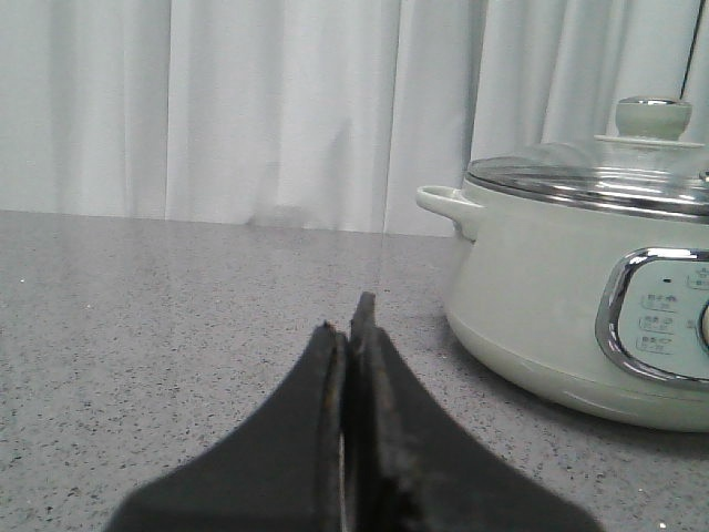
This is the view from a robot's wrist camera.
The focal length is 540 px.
The range from the camera to point column 250, row 208 is 79.4 cm.
In camera coordinates, point column 182, row 116 has a depth of 75.0 cm.
Relative to the camera, point column 248, row 213 sits at a depth of 79.6 cm.
The vector from point column 261, row 372 to point column 157, row 201 has a length of 49.8 cm.
Ranking point column 261, row 372 and point column 602, row 498 by depth, the farther comes out as point column 261, row 372.
